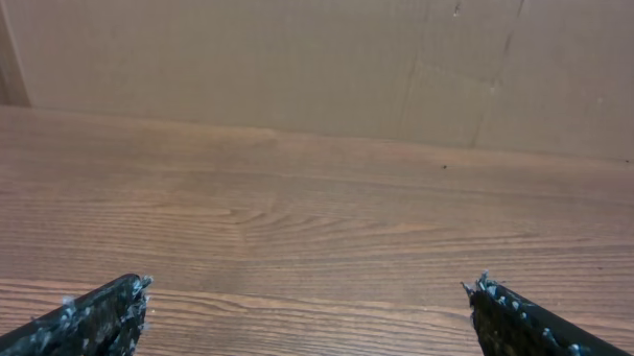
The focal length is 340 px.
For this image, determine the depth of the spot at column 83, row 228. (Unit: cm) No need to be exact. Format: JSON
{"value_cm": 35}
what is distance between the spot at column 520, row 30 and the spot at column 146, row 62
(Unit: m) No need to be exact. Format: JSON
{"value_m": 0.62}
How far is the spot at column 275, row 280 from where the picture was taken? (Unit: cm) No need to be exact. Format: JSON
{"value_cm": 32}
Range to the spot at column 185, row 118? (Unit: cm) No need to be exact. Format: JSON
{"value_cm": 62}
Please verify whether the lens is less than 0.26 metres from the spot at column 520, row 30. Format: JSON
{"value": false}
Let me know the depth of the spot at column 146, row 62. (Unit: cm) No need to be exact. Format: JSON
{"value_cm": 57}
